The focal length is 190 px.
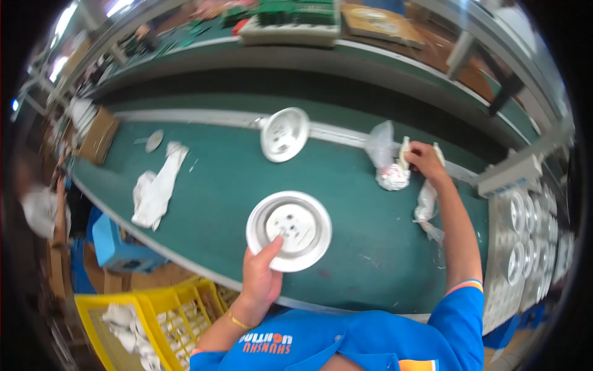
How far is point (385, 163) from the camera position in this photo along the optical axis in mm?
345

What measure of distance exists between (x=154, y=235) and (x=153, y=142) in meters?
0.29

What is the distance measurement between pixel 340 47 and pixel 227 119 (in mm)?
451

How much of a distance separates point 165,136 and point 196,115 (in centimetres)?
12.6

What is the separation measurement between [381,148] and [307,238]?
8.97 inches

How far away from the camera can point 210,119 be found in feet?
1.56

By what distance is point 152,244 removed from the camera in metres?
0.39

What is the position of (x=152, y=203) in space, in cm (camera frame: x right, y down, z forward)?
(-37.4, 4.0, 40.3)

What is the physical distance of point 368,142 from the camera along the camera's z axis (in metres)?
0.36

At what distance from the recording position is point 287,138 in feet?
1.39

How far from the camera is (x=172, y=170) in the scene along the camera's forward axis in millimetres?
442

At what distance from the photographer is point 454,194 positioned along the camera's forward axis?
266 millimetres

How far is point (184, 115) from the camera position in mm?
488

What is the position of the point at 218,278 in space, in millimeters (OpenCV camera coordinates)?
(-171, 206, 378)

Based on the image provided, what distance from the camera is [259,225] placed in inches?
11.19

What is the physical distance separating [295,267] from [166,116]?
60.0 cm

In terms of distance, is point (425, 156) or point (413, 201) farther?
point (413, 201)

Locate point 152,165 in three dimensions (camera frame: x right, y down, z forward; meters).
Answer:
(-0.420, -0.069, 0.451)

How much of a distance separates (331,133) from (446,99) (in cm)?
52.0
